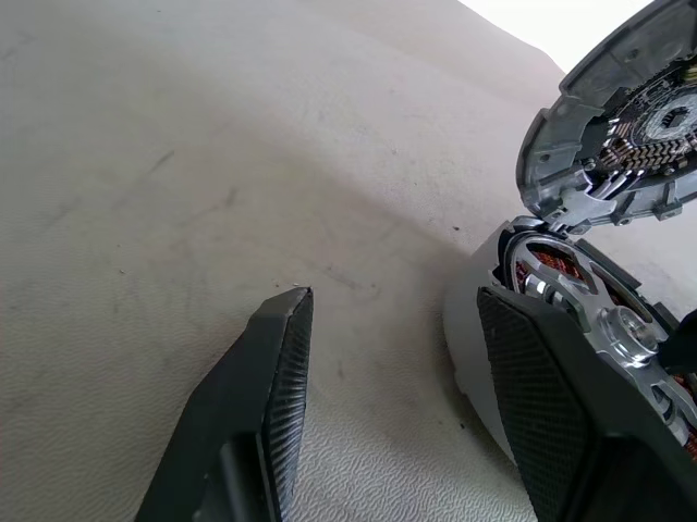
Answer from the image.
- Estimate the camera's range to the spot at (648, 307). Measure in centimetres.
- Approx. 16.4 centimetres.
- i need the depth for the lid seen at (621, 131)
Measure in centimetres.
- Approx. 12.3 centimetres.
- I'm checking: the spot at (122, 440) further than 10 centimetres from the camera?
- Nope.
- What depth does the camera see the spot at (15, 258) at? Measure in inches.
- Approx. 3.7 inches.
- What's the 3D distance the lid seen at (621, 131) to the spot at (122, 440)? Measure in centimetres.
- Approx. 14.9 centimetres.
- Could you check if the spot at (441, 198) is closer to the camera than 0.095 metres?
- Nope.
